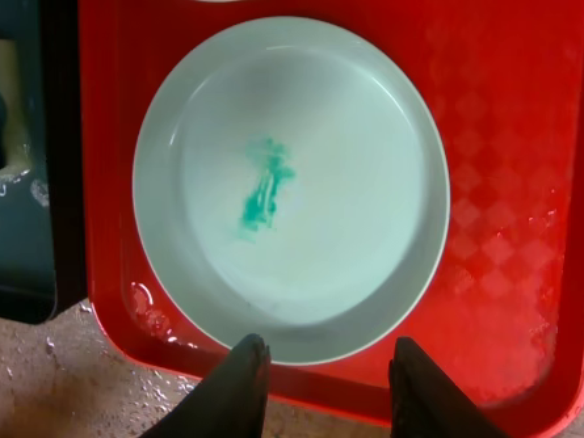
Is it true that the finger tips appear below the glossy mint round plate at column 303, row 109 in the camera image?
yes

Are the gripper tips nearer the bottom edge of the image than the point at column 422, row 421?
no

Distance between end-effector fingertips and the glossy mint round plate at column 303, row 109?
6.6 inches

